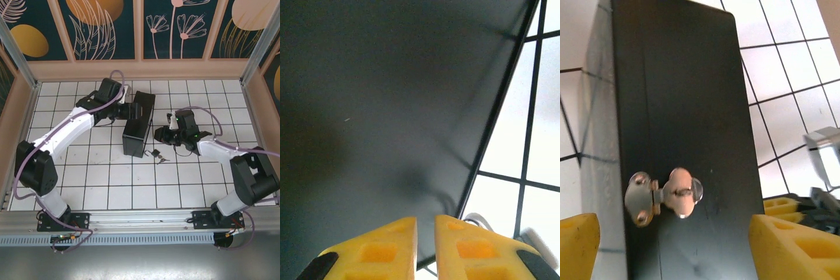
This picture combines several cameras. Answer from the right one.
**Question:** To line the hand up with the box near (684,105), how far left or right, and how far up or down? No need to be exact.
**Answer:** 1 centimeter right, 3 centimeters up

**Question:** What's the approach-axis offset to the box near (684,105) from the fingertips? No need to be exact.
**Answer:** 5 centimeters

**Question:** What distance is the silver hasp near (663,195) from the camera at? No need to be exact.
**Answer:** 11 centimeters

